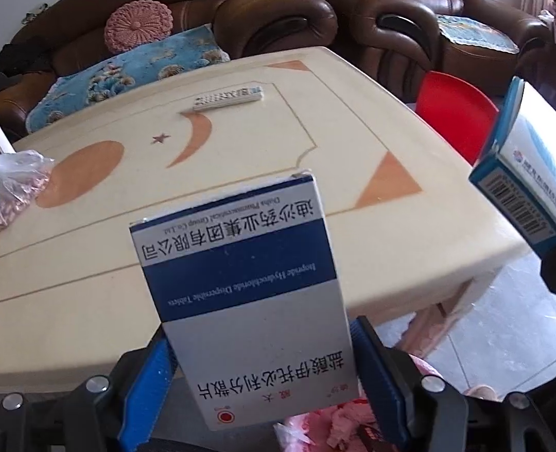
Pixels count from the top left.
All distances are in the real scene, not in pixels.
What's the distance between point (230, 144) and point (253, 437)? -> 23.9 inches.
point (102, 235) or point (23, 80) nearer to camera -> Point (102, 235).
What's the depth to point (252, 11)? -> 40.9 inches.
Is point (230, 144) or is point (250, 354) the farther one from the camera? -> Point (230, 144).
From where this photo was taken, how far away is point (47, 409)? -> 2.3 inches.
